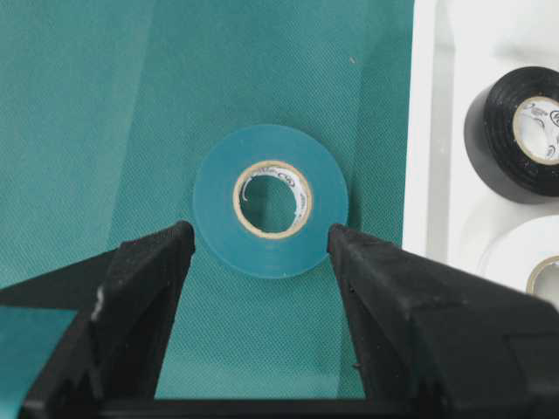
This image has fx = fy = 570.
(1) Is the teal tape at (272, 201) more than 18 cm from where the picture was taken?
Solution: yep
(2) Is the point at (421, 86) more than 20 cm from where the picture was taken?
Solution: yep
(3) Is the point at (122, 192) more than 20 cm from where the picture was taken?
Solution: yep
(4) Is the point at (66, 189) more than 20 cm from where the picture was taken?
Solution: yep
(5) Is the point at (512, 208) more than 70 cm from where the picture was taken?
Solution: nope
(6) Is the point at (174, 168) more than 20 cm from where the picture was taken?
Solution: yep
